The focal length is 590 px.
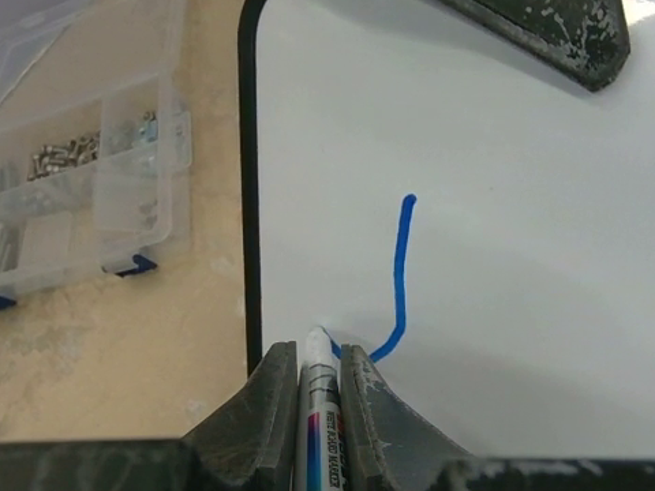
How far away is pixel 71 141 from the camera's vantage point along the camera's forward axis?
445mm

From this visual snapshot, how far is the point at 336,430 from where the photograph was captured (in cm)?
11.1

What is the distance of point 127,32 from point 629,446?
0.47m

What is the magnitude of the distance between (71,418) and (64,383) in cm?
2.4

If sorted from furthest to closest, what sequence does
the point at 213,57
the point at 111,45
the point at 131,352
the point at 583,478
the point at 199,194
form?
the point at 111,45 > the point at 213,57 > the point at 199,194 > the point at 131,352 > the point at 583,478

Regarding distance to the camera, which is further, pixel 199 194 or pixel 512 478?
pixel 199 194

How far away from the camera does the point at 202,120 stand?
1.392 feet

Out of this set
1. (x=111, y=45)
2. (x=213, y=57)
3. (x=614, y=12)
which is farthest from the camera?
(x=111, y=45)

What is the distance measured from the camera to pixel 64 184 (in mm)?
405

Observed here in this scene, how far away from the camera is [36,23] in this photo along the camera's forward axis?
523 millimetres

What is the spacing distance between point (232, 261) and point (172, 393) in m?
0.09

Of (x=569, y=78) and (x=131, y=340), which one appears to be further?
(x=131, y=340)

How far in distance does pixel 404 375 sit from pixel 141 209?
10.04 inches

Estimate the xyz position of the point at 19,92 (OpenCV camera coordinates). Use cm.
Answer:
(-25.8, -12.9, 49.7)

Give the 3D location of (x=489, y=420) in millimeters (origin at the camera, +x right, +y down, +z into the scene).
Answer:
(47, 51, 170)

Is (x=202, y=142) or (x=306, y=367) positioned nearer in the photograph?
(x=306, y=367)

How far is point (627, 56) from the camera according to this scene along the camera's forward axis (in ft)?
0.44

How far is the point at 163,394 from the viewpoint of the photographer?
353mm

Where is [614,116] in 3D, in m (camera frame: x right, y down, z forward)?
(0.070, -0.031, 0.144)

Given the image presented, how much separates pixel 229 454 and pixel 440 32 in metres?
0.12

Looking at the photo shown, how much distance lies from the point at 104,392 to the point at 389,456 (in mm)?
330

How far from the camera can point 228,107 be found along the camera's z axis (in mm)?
422

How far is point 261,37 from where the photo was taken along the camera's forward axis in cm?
17.2
